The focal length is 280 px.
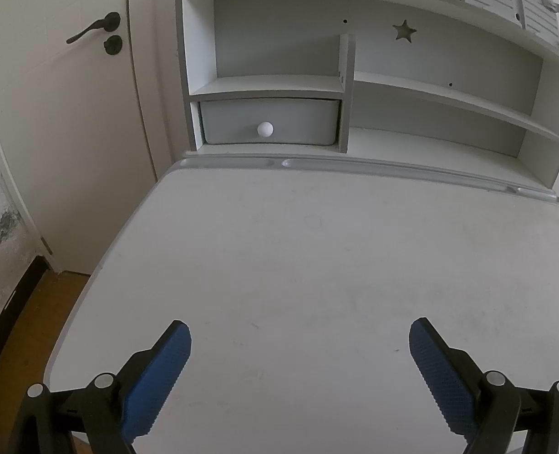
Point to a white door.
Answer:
[69, 86]

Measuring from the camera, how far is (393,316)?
206 mm

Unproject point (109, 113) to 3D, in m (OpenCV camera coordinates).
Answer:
(-0.443, -0.301, 0.589)

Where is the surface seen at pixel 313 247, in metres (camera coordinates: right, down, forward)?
(0.033, 0.020, 0.272)

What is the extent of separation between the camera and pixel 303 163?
41.2 cm

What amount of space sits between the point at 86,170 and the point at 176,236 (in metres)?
0.672

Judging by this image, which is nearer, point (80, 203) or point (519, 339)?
point (519, 339)

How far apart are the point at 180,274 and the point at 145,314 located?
1.99 inches

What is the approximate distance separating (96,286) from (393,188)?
1.237 ft

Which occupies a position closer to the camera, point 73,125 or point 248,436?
point 248,436

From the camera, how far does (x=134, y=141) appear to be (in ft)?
2.099

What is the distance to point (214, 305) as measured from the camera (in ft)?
0.722

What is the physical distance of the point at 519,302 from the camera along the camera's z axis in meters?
0.200

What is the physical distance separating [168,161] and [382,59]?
555mm

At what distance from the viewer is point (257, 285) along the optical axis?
0.236 metres

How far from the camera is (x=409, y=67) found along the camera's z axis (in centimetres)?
44.4

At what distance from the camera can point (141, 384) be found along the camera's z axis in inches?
2.60

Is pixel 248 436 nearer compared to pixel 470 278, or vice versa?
pixel 248 436

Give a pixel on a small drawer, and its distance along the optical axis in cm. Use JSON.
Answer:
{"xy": [269, 122], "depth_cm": 43.4}
